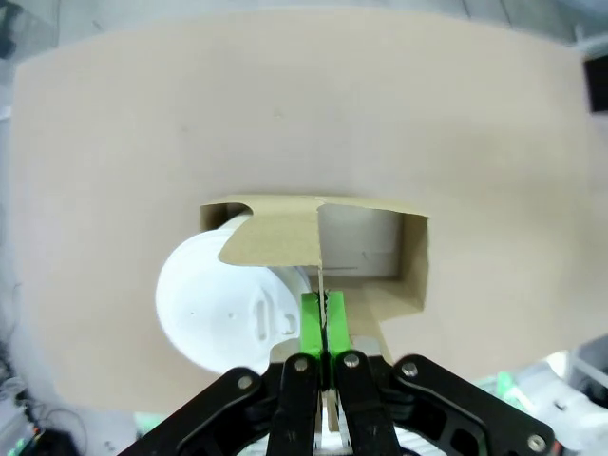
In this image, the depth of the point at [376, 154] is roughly 17.4 inches.
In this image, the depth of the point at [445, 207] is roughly 18.0 inches.
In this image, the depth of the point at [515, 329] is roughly 19.6 inches.
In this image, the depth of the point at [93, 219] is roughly 16.9 inches.
